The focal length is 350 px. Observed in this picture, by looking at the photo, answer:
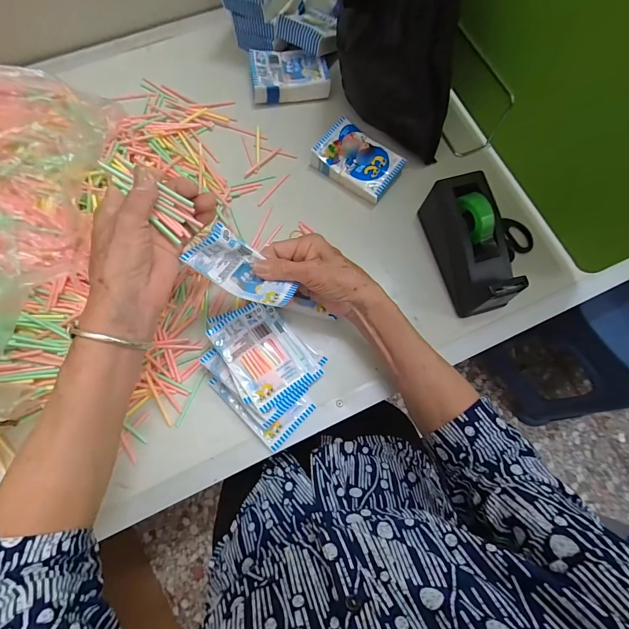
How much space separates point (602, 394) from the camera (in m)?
0.786

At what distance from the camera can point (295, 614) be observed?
0.248 meters

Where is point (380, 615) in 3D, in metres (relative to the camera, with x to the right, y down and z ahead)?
(0.044, 0.203, 0.233)

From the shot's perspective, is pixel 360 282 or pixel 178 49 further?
pixel 178 49

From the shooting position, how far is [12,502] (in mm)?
236

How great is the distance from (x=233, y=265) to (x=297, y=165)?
21.9 cm

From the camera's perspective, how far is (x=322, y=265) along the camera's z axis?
0.334 m

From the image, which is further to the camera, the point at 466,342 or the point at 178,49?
the point at 178,49

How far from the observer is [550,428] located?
1034 millimetres

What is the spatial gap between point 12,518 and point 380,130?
0.540 m

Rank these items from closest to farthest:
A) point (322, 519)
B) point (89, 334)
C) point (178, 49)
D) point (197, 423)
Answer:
1. point (89, 334)
2. point (322, 519)
3. point (197, 423)
4. point (178, 49)

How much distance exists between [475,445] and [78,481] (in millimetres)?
331

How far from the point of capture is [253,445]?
1.220 ft

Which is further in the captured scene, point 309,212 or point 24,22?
point 24,22

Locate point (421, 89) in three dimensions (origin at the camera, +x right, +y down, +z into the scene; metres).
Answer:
(0.122, -0.257, 0.395)

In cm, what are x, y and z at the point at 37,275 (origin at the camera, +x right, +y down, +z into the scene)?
(-29.1, -4.1, 36.5)

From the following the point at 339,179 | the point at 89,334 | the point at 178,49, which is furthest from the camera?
the point at 178,49

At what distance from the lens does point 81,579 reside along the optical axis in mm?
250

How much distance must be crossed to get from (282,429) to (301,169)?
1.102 feet

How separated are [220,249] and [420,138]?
11.64 inches

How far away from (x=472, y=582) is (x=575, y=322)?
2.253 feet

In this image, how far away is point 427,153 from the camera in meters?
0.452

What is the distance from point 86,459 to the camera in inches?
10.11
